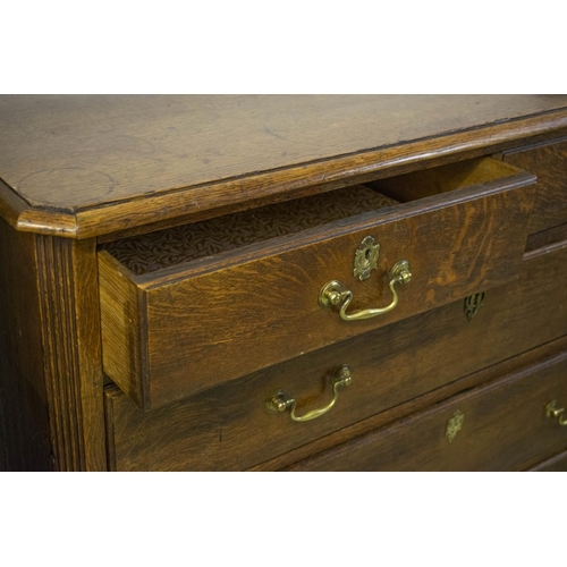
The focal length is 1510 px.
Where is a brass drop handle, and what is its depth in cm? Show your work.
Pixel: (346, 295)
Edges: (321, 306), (411, 279)
Size in the image = sqrt((411 - 321)^2 + (306 - 279)^2) = 94 px
Real size ≈ 9.5 cm
Depth = focal length * real size / size in the image = 1510 * 9.5 / 94 = 152.6 cm
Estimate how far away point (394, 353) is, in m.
1.759
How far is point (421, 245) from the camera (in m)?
1.579
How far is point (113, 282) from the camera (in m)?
1.437
